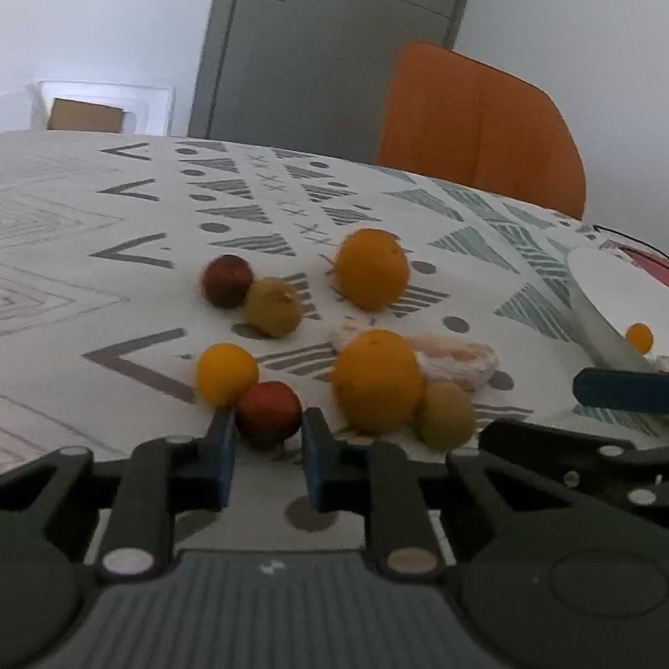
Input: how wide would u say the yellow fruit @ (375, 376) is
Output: 34 mm
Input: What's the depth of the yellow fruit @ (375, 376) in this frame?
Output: 171 mm
